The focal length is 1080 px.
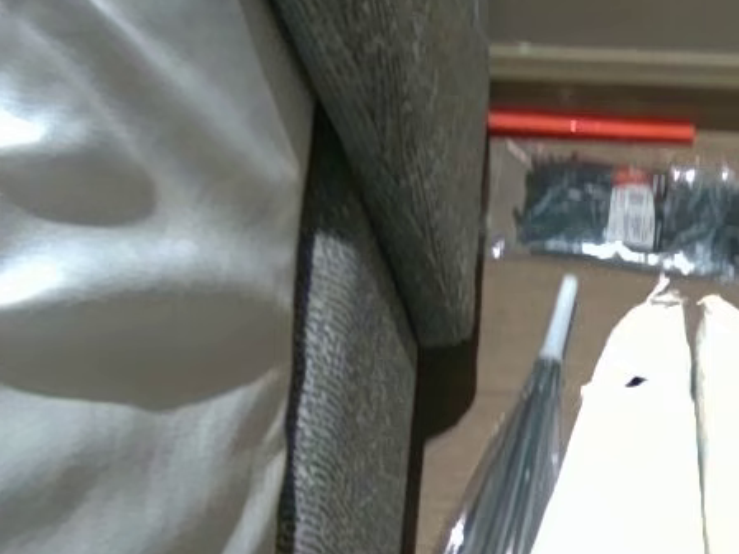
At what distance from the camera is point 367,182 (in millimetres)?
491

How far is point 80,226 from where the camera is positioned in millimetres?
266

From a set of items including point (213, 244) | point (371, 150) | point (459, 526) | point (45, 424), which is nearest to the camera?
point (45, 424)

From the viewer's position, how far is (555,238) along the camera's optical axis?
0.82 m

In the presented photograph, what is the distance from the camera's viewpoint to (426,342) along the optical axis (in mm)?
663

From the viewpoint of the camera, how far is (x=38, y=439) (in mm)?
243

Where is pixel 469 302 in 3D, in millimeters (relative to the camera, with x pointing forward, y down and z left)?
(646, 16, -59)

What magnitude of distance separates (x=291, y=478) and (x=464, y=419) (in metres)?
0.36

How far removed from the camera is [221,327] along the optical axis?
1.115 ft

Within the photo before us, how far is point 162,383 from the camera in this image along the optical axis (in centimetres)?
30.6

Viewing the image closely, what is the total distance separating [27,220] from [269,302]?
0.15 meters

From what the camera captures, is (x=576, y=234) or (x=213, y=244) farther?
(x=576, y=234)

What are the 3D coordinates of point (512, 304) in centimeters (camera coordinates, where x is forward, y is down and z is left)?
(80.5, 2.1, -10.5)

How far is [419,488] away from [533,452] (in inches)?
3.44

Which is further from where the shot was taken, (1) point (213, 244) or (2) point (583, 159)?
(2) point (583, 159)

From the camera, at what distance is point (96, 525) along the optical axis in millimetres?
261

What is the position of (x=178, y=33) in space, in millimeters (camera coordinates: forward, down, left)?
(328, -68, 52)

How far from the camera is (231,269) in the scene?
34.6 cm

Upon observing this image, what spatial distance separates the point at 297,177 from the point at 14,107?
193 millimetres

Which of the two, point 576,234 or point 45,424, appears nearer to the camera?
point 45,424

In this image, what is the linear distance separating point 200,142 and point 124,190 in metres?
0.05

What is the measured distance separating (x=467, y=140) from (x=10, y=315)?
40.7 cm

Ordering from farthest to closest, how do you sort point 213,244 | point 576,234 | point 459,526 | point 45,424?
point 576,234 → point 459,526 → point 213,244 → point 45,424
